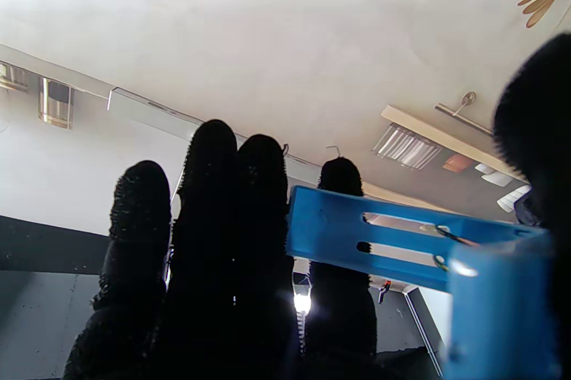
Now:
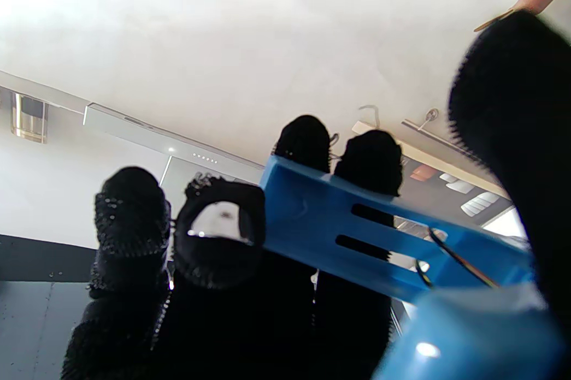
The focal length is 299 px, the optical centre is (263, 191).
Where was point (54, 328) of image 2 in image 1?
[78, 318]
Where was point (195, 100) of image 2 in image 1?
[219, 84]
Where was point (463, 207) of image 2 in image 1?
[499, 202]
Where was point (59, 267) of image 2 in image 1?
[83, 259]
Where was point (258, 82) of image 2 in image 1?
[284, 64]
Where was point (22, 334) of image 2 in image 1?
[48, 324]
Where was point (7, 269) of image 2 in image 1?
[35, 260]
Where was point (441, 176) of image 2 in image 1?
[476, 167]
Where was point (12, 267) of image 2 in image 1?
[39, 259]
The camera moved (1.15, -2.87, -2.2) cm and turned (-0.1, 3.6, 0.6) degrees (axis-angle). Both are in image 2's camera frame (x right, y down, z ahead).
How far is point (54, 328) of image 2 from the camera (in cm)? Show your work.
Match in image 1: (78, 318)
Lens distortion: small
Corrected for the turn = (78, 318) rotated by (0.1, -3.6, -0.6) degrees = (53, 325)
Disparity in y = 325 − 328 = -3 px, too small to triangulate
Depth ≈ 176.2 cm
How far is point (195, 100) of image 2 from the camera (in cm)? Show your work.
Match in image 1: (219, 84)
Lens distortion: small
Corrected for the turn = (219, 84) rotated by (0.1, -3.6, -0.6) degrees = (198, 83)
Disparity in y = 83 − 100 = -17 px
Pixels from centre = 83 − 191 = -108 px
Depth = (focal length × move down − pixels from centre × move ahead) / disparity = (299 × (-2.87) − (-108) × (-2.2)) / (-17) = (-858.13 − 237.6) / (-17) = -1095.73 / (-17) = 64.5 cm
